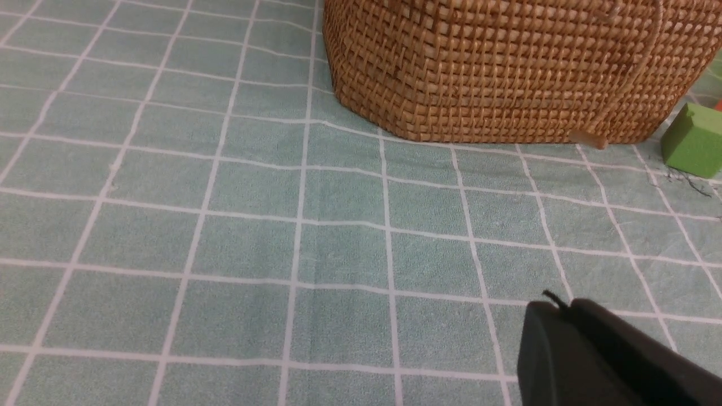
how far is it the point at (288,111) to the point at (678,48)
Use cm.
~24.7 cm
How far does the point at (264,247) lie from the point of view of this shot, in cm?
~24.8 cm
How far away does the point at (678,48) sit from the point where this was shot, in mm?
~318 mm
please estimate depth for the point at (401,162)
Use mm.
~315 mm
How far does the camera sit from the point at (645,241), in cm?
~31.0 cm
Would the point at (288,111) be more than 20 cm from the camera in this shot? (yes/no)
Yes
